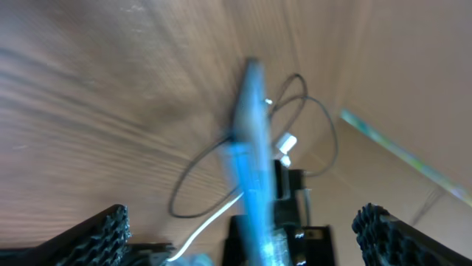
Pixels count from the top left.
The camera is 21.5 cm above the tabletop.
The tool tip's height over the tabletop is 19.2 cm.
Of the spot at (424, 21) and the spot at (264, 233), the spot at (264, 233) is higher.
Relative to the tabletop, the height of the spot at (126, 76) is 0.0 cm.
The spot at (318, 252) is 23.1 cm above the tabletop.
